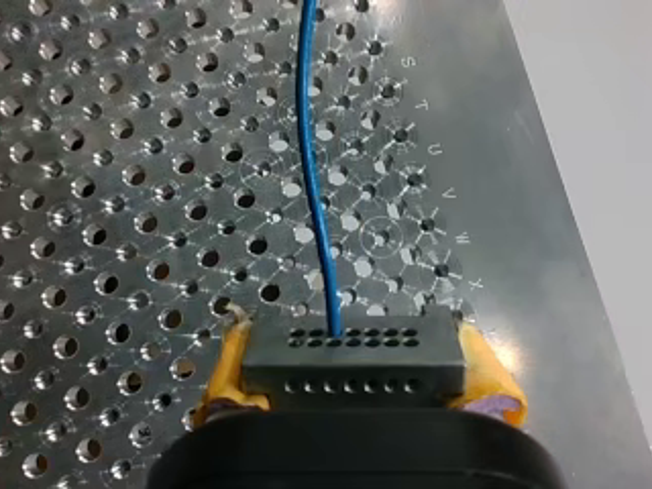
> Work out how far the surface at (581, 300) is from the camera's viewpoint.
0.253m
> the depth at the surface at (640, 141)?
0.269m
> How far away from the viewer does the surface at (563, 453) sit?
0.241m
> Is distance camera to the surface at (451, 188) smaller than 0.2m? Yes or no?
no
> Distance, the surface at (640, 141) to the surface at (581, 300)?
0.078m
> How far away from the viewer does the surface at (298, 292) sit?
0.247m
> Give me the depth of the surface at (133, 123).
0.255m
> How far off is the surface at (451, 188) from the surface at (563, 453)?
0.116m
